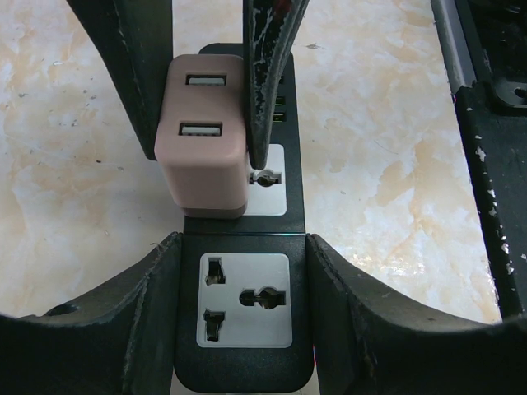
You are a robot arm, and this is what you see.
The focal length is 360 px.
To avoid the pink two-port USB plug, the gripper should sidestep right.
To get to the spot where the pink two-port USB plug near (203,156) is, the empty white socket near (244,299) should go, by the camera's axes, 1.1cm to the left, 4.9cm up and 3.3cm back.
